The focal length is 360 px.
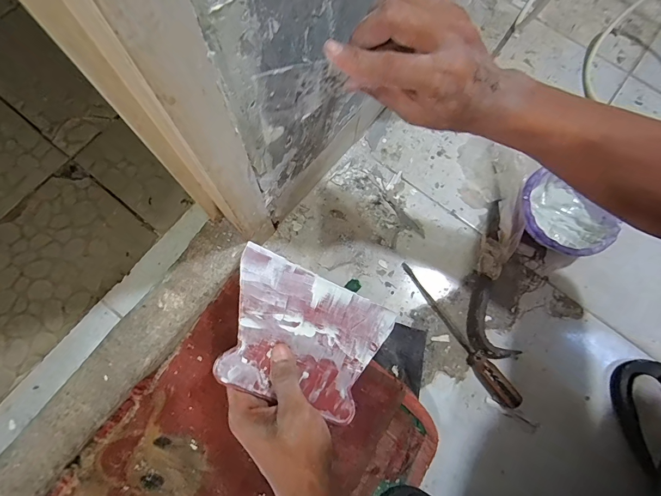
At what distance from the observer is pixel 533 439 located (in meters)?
0.452

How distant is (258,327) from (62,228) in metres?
0.404

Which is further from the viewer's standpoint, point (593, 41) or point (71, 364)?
point (593, 41)

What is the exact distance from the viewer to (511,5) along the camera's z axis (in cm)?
63.1

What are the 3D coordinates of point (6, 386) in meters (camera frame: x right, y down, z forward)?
(-0.425, 0.182, 0.465)

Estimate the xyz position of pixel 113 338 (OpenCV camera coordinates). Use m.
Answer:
(-0.254, 0.106, 0.415)

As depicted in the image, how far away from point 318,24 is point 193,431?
438mm

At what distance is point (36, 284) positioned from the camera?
503mm

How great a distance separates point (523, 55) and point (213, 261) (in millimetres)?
606

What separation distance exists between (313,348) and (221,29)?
10.31 inches

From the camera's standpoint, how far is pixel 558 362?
473 mm

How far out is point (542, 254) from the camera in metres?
0.510

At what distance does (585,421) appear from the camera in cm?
45.0

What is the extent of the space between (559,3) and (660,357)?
0.607 m

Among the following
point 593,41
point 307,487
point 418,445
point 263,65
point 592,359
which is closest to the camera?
point 263,65

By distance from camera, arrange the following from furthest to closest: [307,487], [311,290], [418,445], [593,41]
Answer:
[593,41], [418,445], [311,290], [307,487]

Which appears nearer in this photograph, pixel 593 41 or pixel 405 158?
pixel 405 158

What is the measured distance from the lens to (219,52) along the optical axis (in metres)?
0.203

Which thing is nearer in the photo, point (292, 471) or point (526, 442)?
point (292, 471)

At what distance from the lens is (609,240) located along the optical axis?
46.1 centimetres

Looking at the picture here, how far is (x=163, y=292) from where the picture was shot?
433 millimetres

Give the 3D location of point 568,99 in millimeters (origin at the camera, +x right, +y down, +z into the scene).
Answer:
(196, -122, 293)

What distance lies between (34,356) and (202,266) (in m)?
0.270
